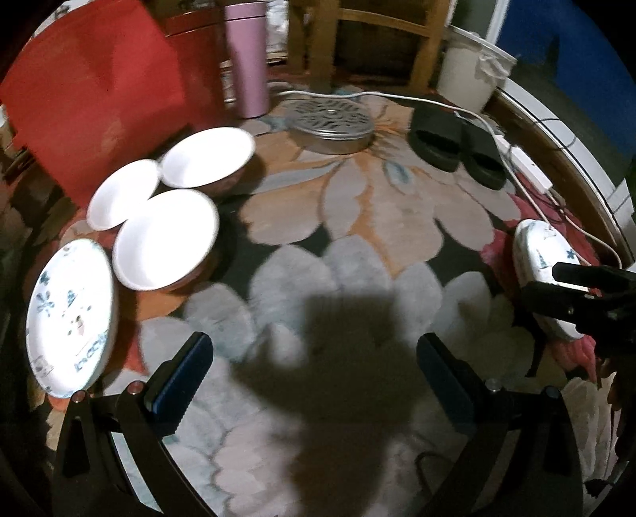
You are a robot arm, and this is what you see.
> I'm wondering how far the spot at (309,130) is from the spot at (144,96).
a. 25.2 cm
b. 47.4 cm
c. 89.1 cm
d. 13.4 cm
a. 25.2 cm
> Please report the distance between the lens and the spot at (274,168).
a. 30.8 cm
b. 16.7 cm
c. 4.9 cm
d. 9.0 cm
a. 30.8 cm
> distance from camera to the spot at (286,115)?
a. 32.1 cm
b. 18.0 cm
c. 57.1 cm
a. 32.1 cm
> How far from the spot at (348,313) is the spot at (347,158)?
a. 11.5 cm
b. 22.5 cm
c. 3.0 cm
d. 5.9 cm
b. 22.5 cm
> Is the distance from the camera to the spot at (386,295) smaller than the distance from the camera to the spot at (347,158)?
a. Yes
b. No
a. Yes
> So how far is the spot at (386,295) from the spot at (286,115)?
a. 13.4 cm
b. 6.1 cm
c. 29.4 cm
c. 29.4 cm
